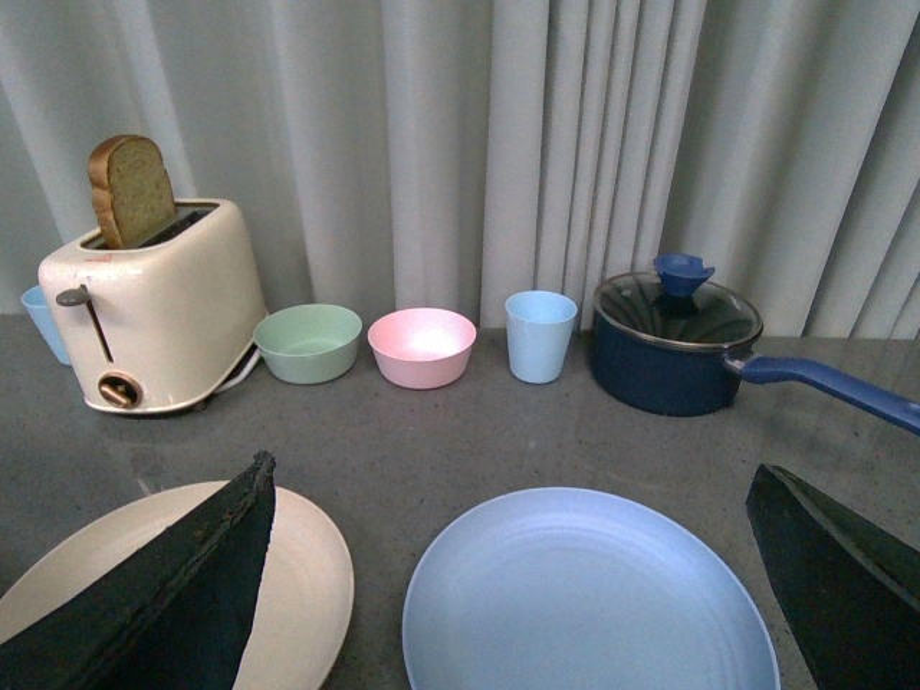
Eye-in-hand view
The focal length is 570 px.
Panning which way, left or right, would be sensible if you want the cream plate at (308, 575) centred in the shot?
[1] left [2] right
Answer: [1] left
For a person standing where the camera is and facing the same way, which hand, right or left, is farther from the cream plate at (308, 575)?
[1] right [2] left
Answer: [1] right
